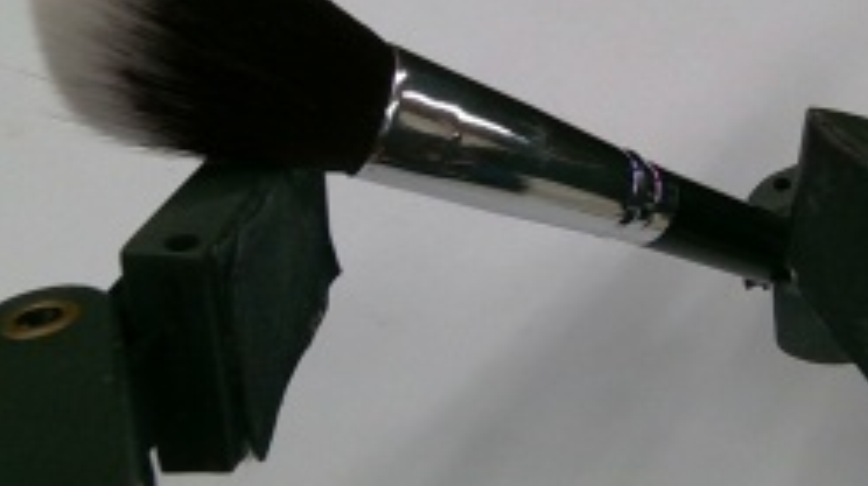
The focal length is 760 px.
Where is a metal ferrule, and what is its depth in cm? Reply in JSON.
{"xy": [474, 152], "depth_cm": 9.2}
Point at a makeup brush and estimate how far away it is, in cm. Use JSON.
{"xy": [211, 64], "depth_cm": 9.2}
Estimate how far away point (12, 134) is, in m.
0.245
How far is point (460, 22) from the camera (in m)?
0.330
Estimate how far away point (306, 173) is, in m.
0.089
